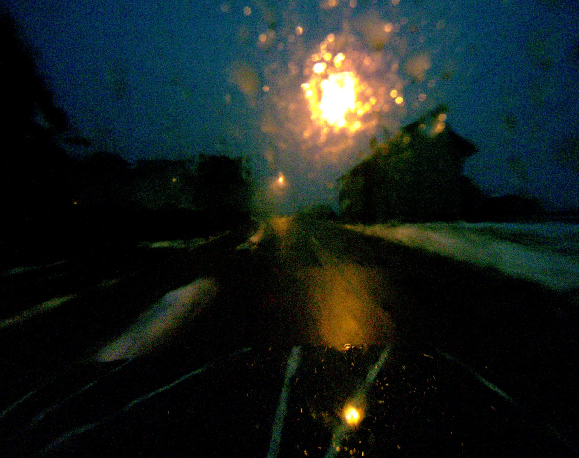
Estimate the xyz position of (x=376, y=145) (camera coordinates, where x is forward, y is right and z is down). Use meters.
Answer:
(34.80, 11.40, -10.85)

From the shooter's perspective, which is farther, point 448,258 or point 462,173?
point 462,173

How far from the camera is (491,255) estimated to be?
25.2 ft

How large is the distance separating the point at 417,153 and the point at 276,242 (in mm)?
21109

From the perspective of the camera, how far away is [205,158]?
53.4ft

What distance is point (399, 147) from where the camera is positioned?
88.9 feet

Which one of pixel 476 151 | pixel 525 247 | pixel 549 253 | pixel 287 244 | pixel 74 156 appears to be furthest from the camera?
pixel 74 156

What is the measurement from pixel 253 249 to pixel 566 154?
9.53 metres

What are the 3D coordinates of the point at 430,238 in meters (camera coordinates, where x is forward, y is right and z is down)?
(11.42, 5.96, 0.39)

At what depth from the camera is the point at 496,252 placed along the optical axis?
7.94 metres

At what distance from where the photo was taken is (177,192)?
110 ft

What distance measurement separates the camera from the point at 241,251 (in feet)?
33.3

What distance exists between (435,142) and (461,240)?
70.3 feet

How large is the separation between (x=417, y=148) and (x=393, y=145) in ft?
9.32

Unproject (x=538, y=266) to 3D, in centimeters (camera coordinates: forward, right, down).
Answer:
(636, 589, 87)

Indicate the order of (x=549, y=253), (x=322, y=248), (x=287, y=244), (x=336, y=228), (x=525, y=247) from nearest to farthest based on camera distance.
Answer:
(x=549, y=253), (x=525, y=247), (x=322, y=248), (x=287, y=244), (x=336, y=228)

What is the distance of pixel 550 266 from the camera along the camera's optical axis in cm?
619

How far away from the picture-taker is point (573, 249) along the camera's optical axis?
7006mm

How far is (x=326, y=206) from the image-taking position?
5752cm

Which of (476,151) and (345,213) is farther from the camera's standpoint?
(345,213)

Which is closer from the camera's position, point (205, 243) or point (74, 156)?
point (205, 243)

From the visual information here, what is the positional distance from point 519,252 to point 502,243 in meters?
1.08

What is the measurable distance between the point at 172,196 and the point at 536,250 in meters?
33.7
